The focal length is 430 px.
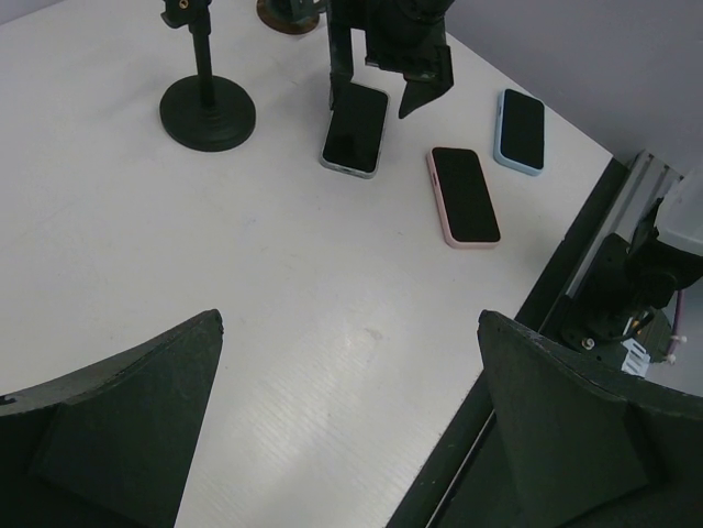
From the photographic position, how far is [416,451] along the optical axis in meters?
0.421

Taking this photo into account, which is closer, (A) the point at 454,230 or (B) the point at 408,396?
(B) the point at 408,396

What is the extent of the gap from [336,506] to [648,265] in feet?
1.275

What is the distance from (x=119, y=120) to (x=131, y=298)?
22.5 cm

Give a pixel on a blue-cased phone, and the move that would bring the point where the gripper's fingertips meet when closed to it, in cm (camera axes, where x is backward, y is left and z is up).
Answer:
[522,131], offset (-48.3, -25.0, 22.2)

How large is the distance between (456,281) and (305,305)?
0.597 feet

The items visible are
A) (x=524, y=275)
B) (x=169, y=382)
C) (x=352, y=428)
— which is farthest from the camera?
(x=524, y=275)

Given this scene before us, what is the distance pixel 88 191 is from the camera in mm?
454

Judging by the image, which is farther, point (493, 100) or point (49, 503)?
point (493, 100)

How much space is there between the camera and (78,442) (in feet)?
0.239

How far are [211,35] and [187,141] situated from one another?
19.4 cm

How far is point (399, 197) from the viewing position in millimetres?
544

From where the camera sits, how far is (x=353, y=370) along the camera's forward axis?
0.439 meters

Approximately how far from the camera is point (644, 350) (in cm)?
53.0

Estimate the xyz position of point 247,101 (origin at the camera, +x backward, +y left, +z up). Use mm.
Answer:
(-538, 133, 211)

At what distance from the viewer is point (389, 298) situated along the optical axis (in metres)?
0.482

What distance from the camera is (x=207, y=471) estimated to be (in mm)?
373

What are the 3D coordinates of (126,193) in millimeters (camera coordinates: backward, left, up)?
(-463, 246, 84)
